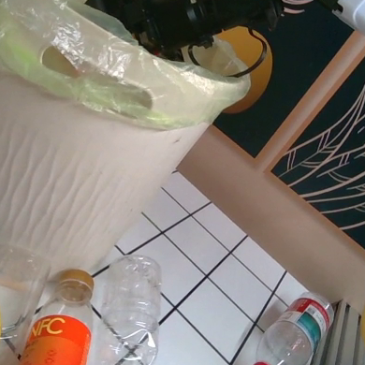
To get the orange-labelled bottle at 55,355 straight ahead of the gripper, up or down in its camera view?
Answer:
down
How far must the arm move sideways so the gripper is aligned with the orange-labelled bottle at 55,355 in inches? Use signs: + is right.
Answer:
-4.1
